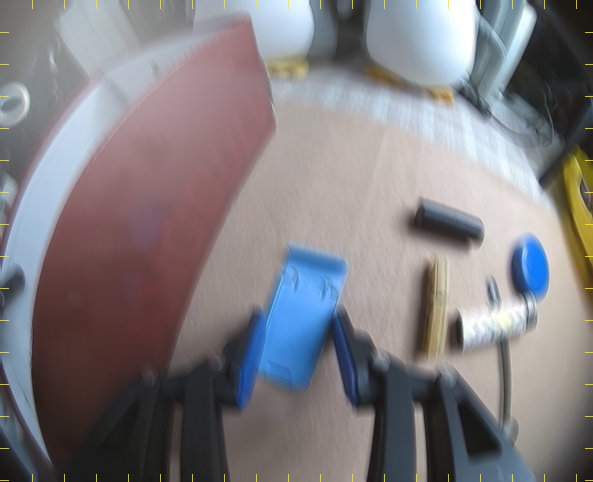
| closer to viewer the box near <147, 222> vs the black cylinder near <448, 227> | box |
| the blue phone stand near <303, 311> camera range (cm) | 12.7 |
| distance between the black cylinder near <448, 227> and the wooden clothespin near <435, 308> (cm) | 5.4 |
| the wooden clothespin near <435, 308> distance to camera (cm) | 11.3 |
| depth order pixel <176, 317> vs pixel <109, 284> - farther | pixel <176, 317> |
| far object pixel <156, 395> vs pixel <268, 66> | pixel <268, 66> |
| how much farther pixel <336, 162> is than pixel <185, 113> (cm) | 7.8 |
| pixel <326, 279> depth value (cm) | 13.1 |
